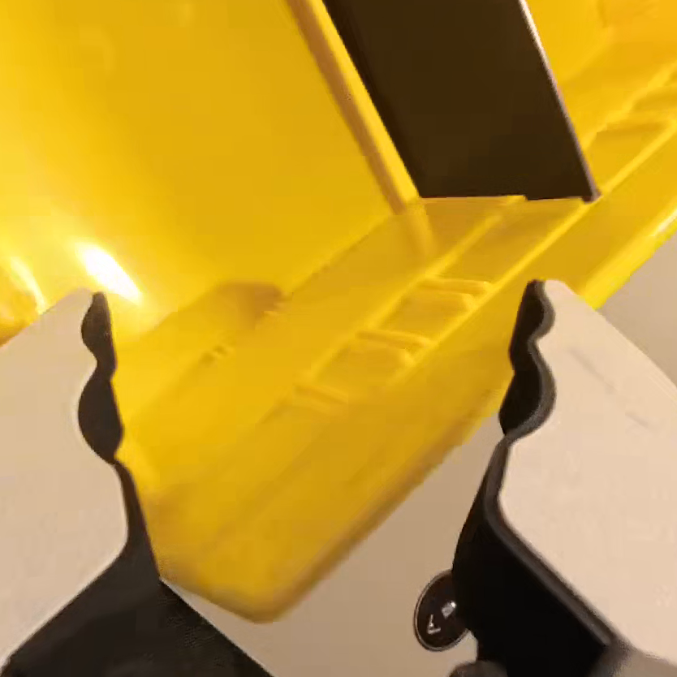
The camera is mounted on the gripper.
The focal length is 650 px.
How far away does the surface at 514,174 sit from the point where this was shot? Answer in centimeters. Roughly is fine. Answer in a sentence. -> Relative to the camera, the surface at 514,174 sits at a depth of 20 cm.
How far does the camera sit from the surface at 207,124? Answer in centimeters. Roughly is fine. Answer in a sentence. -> From where the picture was taken, the surface at 207,124 is about 20 cm away.
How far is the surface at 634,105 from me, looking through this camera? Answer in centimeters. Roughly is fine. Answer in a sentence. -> In this image, the depth of the surface at 634,105 is roughly 23 cm.
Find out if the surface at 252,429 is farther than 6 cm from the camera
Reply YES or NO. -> YES.
